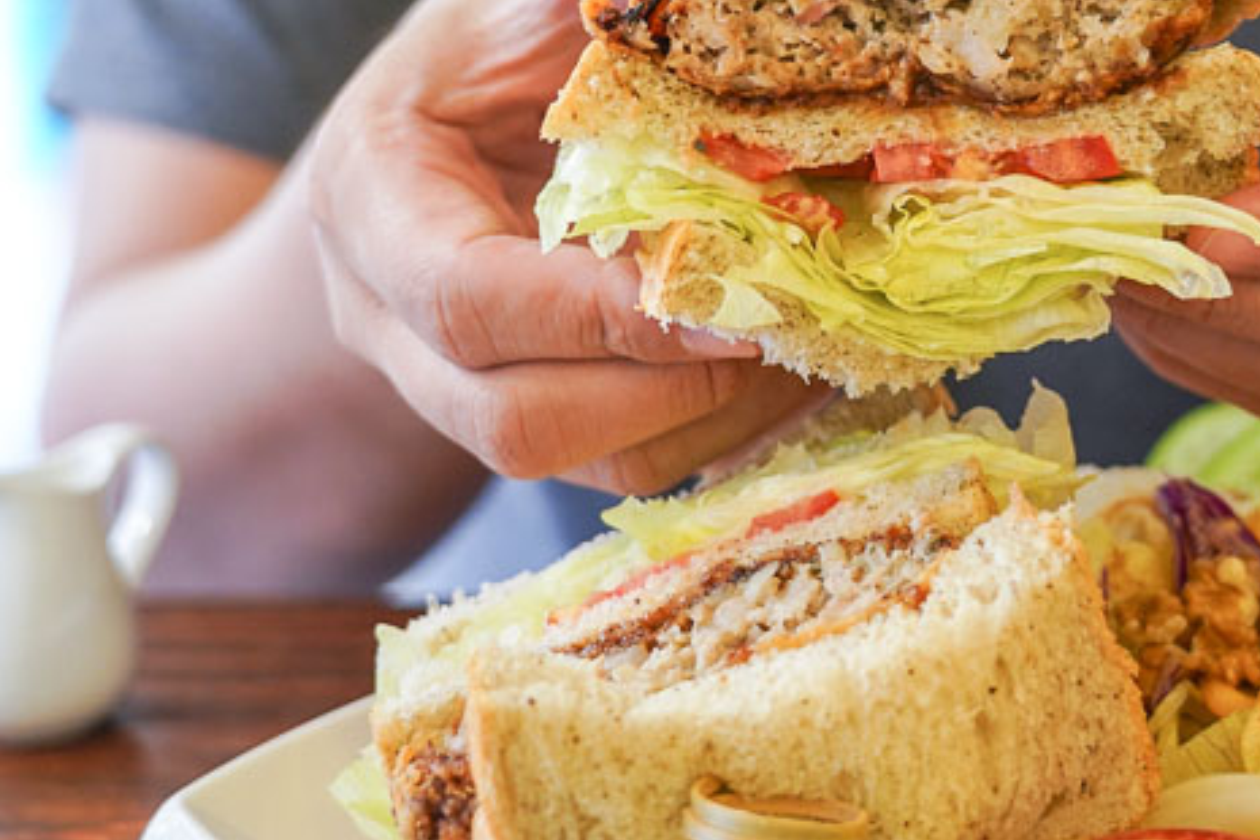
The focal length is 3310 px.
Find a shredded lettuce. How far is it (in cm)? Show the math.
Position in the image: (903, 247)
Edges: (535, 210), (1223, 275)
Apparent size = √((1223 − 535)² + (275 − 210)²) = 691 px
Actual size ≈ 11.0 cm
Distance from the camera = focal length × actual size ÷ apparent size = 3310 × 11.0 ÷ 691 = 52.7 cm
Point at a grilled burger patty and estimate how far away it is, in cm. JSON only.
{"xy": [933, 4], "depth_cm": 54.2}
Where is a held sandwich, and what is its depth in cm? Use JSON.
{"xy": [928, 71], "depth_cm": 54.4}
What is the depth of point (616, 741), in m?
0.478
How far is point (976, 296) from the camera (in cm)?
53.0
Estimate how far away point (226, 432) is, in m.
0.762
